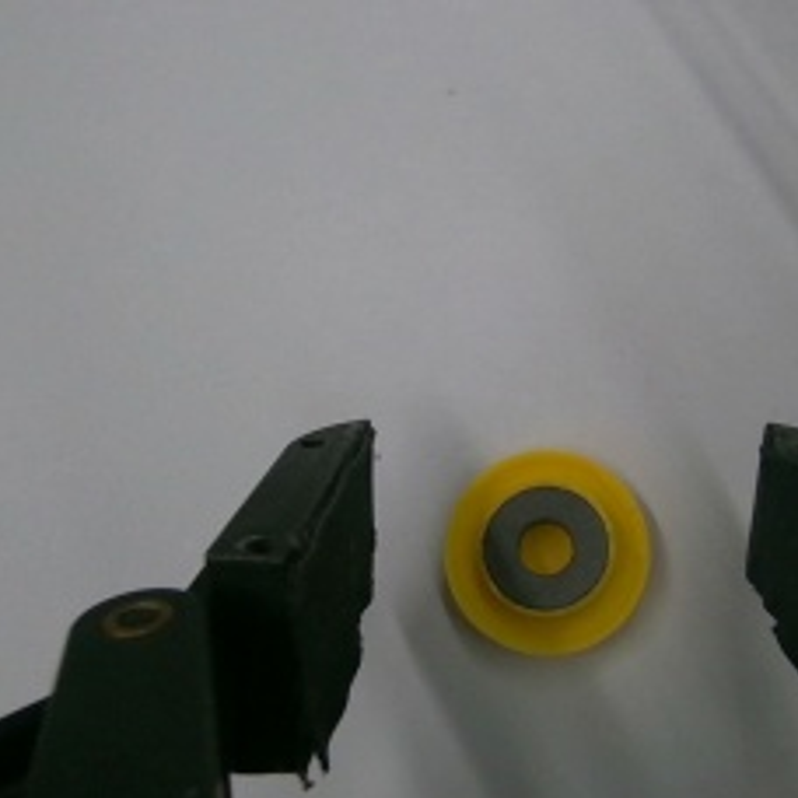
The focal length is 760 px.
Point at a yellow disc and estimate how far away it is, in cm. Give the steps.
Position in the image: (544, 635)
Edges: (446, 553), (649, 553)
Apparent span = 649 - 446 = 203 px
Real span ≈ 3.0 cm
Distance from the camera = focal length * real span / apparent span = 760 * 3.0 / 203 = 11.2 cm
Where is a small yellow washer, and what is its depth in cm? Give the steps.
Position in the image: (547, 533)
Edges: (446, 553), (649, 553)
Apparent span = 649 - 446 = 203 px
Real span ≈ 3.0 cm
Distance from the camera = focal length * real span / apparent span = 760 * 3.0 / 203 = 11.2 cm
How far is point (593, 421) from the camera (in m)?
0.12
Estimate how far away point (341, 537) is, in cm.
7.9
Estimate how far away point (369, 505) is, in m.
0.09
